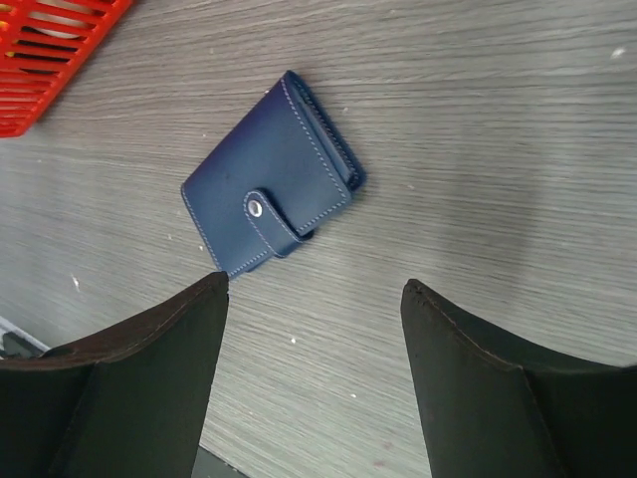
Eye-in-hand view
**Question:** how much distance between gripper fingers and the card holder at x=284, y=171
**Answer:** 7.8 cm.

